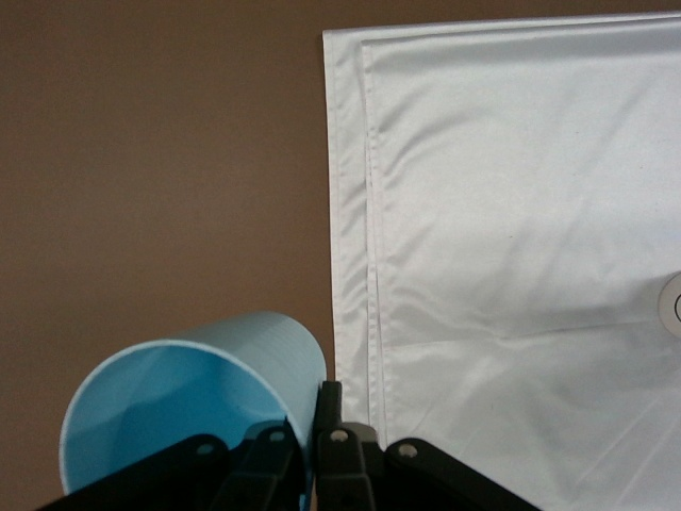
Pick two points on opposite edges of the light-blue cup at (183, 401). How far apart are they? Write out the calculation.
Actual size: about 7.8 cm
Edge pixels: (68, 408), (316, 393)
Size in the image = sqrt((316 - 68)^2 + (408 - 393)^2) = 248 px
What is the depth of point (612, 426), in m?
0.515
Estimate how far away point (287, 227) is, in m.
0.496
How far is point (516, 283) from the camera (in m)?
0.498
